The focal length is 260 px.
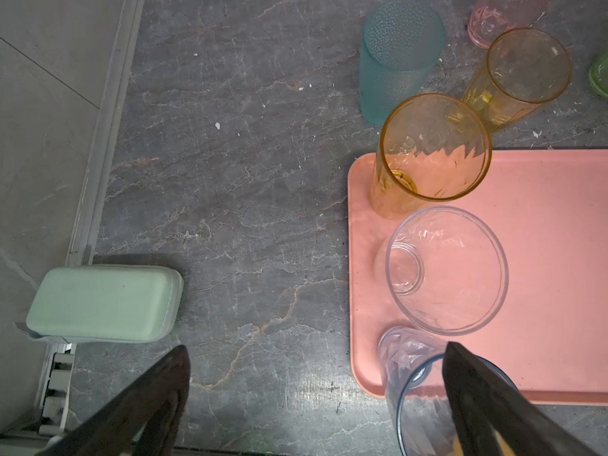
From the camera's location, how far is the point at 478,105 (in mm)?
273

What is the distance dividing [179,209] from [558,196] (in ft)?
1.608

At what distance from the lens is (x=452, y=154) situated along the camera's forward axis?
0.709ft

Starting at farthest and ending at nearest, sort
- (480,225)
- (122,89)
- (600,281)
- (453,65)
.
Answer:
(122,89) → (453,65) → (600,281) → (480,225)

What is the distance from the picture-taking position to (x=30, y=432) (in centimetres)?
35.3

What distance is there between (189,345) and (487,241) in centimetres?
33.4

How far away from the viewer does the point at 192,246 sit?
0.344 metres

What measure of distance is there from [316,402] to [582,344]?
30.7cm

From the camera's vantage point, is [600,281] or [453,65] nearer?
[600,281]

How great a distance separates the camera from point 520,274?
0.960 feet

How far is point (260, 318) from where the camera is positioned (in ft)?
1.053

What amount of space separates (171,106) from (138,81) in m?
0.070

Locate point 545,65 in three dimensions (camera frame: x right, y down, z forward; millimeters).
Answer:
(259, -162, 251)

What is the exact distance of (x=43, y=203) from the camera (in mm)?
376

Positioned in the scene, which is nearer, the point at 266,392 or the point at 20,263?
the point at 266,392

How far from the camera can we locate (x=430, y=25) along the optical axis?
23.3 cm

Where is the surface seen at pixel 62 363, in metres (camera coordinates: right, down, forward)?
(-0.321, 0.168, 0.365)
